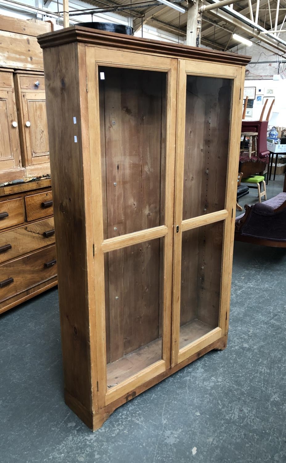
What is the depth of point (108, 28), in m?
1.566
